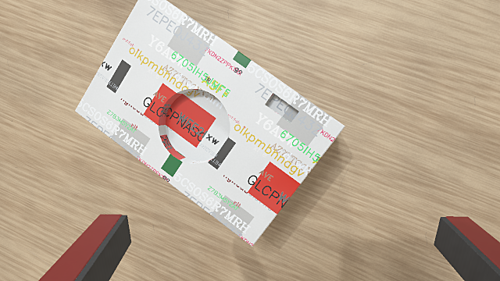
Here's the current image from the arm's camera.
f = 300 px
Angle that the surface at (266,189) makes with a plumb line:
90°
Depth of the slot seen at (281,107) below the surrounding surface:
0.005 m
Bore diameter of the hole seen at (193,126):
0.039 m
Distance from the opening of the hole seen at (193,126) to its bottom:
0.008 m
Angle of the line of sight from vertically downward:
11°
